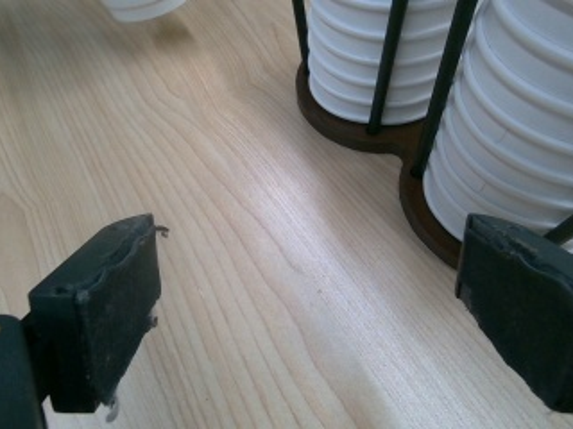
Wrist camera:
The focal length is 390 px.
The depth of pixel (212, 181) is 23.0 centimeters.
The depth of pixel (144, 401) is 17.0 centimeters.
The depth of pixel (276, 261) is 20.0 centimeters.
